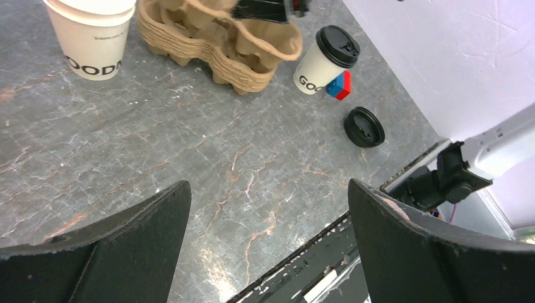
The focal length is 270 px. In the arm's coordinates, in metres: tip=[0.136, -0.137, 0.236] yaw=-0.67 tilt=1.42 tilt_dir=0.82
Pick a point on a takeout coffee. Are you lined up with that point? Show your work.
Takeout coffee: at (325, 59)
Where the gripper would land if lowered vertically: (183, 252)
Gap right in the picture ≈ 0.176 m
Gap up in the picture ≈ 0.318 m
Picture right, in the arm's axes = (cos(yaw), sin(yaw)) = (cos(-0.67), sin(-0.67)) = (0.784, -0.621)
Picture up, in the arm's axes = (-sin(yaw), cos(yaw)) = (0.621, 0.784)
Move = gap right × picture right + gap up × picture up = 0.176 × (0.784, -0.621) + 0.318 × (0.621, 0.784) = (0.335, 0.140) m
Goal = tip + move = (0.136, -0.137) + (0.335, 0.140) = (0.471, 0.003) m
Length of the move = √(0.335² + 0.140²) = 0.363 m
Lined up (within 0.02 m)? 0.363 ≥ 0.02, so no
